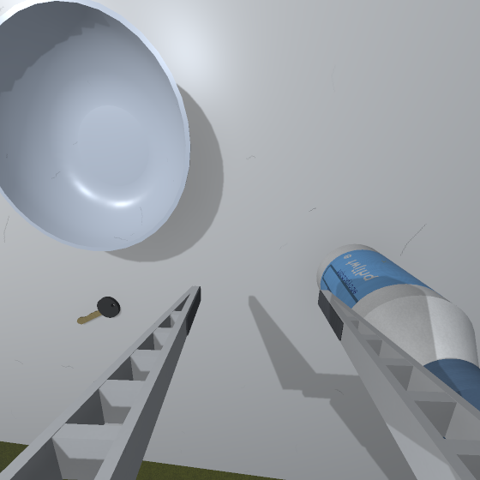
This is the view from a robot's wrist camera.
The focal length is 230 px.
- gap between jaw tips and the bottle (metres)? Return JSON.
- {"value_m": 0.071}
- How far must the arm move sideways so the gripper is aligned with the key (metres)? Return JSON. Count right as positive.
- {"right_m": -0.154}
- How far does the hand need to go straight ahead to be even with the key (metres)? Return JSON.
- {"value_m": 0.085}
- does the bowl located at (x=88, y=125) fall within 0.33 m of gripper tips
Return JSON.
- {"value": true}
